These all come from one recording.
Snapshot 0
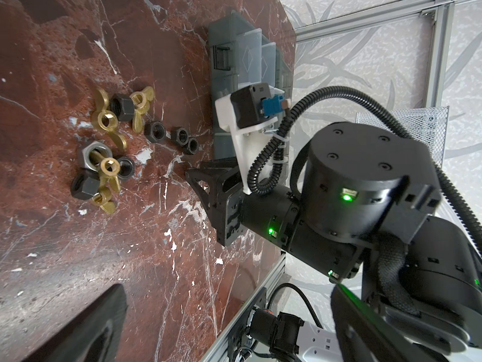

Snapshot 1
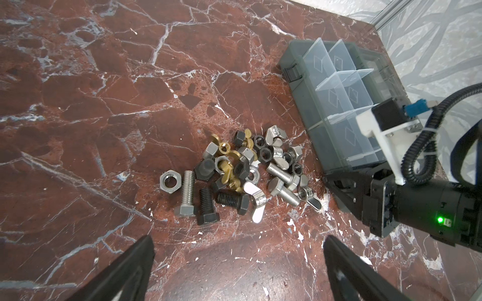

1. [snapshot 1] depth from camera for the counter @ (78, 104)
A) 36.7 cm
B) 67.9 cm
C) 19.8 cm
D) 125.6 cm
C) 19.8 cm
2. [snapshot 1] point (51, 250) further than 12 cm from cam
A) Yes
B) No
A) Yes
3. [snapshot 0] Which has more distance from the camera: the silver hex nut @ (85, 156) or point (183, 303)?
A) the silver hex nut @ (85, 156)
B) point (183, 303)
B) point (183, 303)
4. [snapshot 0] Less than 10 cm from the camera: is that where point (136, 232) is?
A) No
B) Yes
A) No
